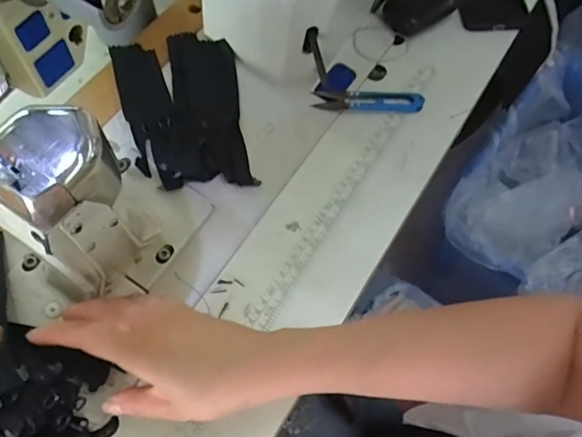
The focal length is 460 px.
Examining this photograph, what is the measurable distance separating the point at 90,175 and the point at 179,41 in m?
0.291

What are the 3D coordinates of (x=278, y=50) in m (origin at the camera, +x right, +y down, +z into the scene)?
(-0.012, -0.167, 0.457)

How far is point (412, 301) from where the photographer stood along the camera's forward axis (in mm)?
582

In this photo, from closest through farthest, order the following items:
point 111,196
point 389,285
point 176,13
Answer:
point 111,196, point 176,13, point 389,285

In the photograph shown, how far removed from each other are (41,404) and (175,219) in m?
0.177

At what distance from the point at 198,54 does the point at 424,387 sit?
391 millimetres

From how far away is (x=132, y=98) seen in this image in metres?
0.463

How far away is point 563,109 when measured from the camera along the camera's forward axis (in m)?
0.927

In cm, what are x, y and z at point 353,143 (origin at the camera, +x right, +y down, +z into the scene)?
(6.6, -7.8, 48.6)

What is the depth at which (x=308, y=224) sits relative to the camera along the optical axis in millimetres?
440

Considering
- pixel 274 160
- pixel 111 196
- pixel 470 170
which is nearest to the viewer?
pixel 111 196

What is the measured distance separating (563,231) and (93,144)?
27.15 inches

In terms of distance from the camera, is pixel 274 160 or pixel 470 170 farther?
pixel 470 170

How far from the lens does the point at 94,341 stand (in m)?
0.307

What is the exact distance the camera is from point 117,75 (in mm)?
471

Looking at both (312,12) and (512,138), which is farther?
(512,138)

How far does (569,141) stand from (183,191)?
68.3 cm

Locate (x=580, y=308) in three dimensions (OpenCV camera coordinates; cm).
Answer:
(19.0, 5.9, 30.3)

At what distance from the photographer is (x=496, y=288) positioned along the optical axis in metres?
0.649

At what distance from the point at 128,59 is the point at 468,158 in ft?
1.634

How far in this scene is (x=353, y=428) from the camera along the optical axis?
56.0cm

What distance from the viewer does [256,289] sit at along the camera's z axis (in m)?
0.412
